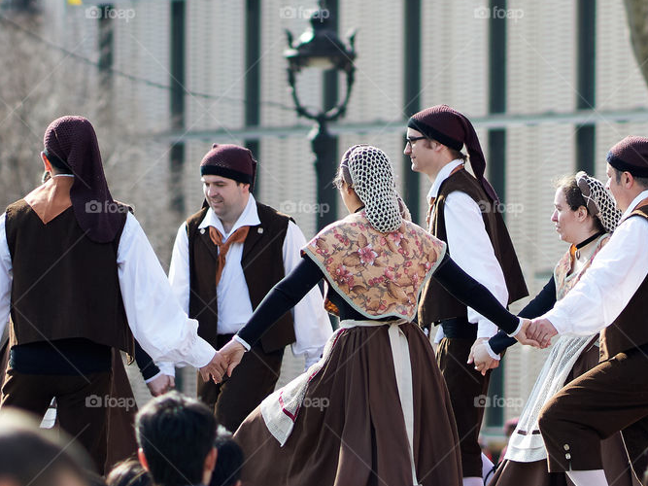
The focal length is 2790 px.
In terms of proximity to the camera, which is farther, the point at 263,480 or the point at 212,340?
the point at 212,340

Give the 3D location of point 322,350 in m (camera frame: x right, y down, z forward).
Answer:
(-0.01, 0.56, 14.58)

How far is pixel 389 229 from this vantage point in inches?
459

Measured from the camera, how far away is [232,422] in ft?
46.4

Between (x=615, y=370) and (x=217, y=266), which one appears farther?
(x=217, y=266)

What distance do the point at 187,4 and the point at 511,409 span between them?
39.4ft

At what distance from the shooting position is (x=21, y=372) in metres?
11.3

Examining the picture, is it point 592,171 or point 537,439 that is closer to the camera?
point 537,439

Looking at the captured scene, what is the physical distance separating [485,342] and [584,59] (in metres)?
37.1

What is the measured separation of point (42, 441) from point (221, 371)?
8202 mm

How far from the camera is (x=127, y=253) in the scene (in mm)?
11537

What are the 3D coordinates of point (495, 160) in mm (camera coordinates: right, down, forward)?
(3148, -1503, 51041)

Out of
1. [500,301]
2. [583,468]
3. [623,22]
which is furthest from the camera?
[623,22]

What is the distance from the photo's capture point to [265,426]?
11.9 metres

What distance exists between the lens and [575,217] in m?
13.0

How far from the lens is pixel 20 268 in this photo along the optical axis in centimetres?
1134

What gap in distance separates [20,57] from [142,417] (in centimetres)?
3859

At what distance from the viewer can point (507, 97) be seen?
5038cm

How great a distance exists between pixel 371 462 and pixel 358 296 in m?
0.76

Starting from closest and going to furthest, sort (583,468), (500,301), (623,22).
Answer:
(583,468), (500,301), (623,22)

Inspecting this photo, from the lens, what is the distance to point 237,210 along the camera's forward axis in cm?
1482

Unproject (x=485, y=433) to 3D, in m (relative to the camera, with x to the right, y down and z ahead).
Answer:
(2.87, 3.38, 49.69)

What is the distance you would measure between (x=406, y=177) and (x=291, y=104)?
3.87 m
